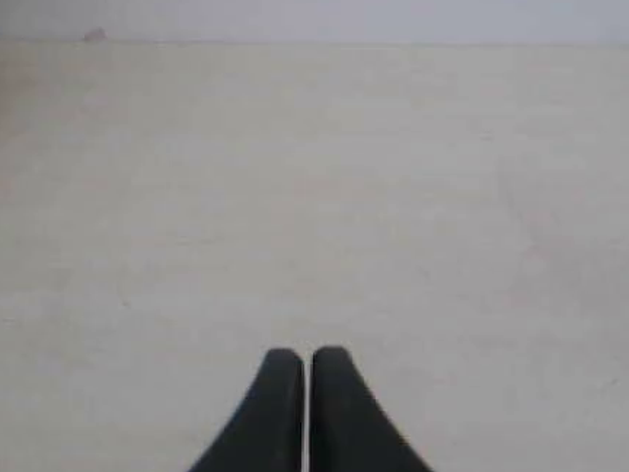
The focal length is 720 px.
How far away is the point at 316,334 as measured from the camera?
36.7cm

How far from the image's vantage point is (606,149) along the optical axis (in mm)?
517

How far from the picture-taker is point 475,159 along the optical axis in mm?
506

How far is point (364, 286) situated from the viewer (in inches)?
15.66

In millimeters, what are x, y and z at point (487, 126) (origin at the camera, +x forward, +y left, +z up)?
(547, -132, 84)

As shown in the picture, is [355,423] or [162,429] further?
[162,429]

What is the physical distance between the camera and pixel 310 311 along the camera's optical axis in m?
0.381

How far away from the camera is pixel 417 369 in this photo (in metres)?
0.348

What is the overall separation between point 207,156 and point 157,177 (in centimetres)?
4.0

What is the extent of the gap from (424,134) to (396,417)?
0.265 m

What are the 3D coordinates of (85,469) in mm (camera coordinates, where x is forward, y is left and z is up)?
(305, 95, -97)

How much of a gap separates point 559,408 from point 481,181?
19.1 centimetres

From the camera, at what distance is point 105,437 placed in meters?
0.318

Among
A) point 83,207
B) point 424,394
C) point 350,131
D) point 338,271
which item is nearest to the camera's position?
point 424,394

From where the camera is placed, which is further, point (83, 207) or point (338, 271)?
point (83, 207)

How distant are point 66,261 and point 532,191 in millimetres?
295

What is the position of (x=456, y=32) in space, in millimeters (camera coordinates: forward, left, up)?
(660, -132, 189)

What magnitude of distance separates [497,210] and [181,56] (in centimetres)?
34.5

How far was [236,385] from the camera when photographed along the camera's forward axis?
34.1 centimetres

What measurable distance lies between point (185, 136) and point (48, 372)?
0.233m

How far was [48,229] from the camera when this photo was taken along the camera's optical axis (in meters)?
0.439

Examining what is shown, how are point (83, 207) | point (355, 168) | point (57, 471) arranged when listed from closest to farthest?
point (57, 471), point (83, 207), point (355, 168)

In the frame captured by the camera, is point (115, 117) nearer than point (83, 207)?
No
